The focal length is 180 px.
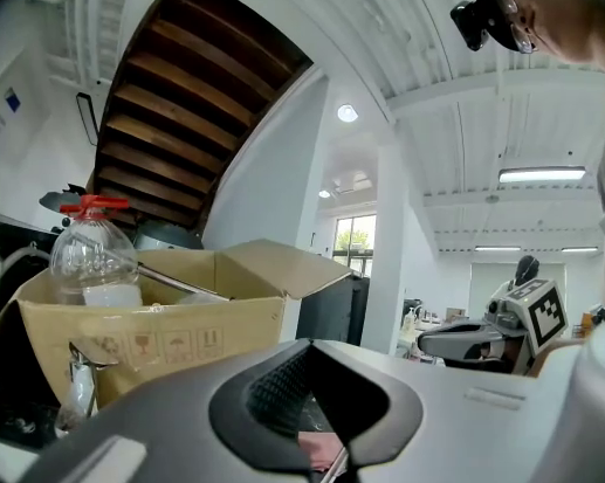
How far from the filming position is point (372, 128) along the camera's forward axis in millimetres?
1446

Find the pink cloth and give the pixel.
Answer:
(317, 447)

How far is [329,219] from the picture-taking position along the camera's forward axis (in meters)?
5.921

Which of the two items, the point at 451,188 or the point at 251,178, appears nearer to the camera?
the point at 251,178

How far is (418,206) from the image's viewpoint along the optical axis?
2511mm

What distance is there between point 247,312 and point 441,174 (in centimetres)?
288.2

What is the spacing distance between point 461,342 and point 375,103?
165.0 centimetres

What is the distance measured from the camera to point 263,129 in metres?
1.599

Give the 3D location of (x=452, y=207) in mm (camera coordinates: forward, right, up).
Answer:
(2357, 2428, 608)

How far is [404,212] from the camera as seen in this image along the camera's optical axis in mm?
1287

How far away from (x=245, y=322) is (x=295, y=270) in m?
0.243

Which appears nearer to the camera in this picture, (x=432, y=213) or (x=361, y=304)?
(x=361, y=304)

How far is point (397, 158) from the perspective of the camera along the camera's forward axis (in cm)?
145.1

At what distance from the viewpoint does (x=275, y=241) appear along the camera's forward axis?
875 millimetres

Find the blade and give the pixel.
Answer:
(329, 476)

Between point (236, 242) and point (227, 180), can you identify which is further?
point (227, 180)

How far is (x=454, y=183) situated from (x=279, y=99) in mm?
2530

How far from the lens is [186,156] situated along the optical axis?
136.0 centimetres

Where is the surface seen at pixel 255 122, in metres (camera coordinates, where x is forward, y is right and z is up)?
(1.344, -0.395, 1.015)
